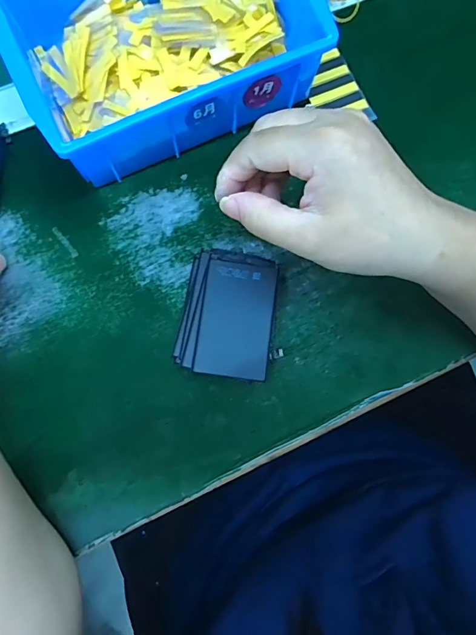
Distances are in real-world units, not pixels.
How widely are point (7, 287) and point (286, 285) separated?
0.654ft

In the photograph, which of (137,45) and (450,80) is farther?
(450,80)

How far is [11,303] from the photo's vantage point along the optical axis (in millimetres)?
295

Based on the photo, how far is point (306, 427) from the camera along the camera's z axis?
0.933 ft

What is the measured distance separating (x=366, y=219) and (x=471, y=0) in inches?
12.33

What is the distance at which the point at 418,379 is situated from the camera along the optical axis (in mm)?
294

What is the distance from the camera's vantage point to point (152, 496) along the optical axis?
0.273 metres

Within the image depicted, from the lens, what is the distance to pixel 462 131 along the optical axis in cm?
34.1

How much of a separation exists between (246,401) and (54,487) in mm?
136

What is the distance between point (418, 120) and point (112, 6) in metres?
0.257

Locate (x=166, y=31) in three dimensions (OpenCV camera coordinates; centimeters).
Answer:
(-5.2, -20.7, 30.3)

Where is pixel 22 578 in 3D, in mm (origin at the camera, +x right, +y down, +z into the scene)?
(-111, 135, 216)

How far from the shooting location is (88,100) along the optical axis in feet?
0.975

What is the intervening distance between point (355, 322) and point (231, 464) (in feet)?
0.429

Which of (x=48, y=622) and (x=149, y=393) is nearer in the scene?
(x=48, y=622)

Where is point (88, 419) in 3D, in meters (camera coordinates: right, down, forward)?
(-0.100, 0.068, 0.280)

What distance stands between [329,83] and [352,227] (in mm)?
217

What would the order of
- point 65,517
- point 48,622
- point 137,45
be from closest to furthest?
point 48,622
point 65,517
point 137,45

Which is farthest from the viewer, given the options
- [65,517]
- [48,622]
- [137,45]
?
[137,45]

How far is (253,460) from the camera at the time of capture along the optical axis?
0.915 ft

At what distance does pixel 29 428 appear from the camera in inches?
10.93

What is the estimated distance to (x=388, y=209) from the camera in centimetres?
19.1

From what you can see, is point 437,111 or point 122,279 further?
point 437,111
